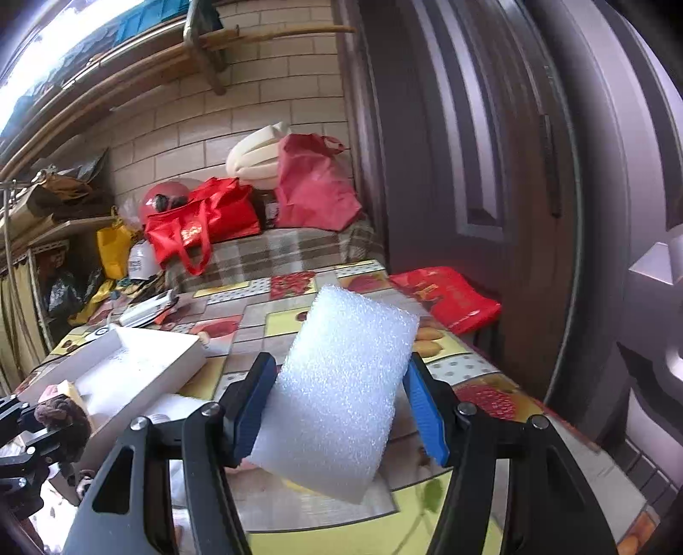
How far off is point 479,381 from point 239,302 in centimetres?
50.1

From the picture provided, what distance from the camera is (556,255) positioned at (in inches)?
10.36

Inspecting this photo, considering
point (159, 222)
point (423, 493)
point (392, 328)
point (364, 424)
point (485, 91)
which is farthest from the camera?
point (159, 222)

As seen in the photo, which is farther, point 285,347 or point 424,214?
point 424,214

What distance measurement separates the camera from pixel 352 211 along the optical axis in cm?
74.1

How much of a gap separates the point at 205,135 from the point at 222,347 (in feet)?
3.443

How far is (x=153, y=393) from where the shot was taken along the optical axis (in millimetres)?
229

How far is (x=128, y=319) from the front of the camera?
453 millimetres

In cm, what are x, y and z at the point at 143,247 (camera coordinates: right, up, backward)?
(-77.0, 16.3, -81.9)

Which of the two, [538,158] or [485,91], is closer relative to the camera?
[538,158]

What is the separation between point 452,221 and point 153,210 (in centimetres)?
105.2

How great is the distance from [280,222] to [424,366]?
0.815 metres

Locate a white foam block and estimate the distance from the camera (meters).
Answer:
[342,393], 0.100 meters

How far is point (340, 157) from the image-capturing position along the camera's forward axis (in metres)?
0.997

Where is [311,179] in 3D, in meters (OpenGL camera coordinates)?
(-0.084, 0.336, -0.757)

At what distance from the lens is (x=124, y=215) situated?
80.3 cm

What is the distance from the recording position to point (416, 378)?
3.89 inches

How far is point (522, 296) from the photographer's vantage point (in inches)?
13.43
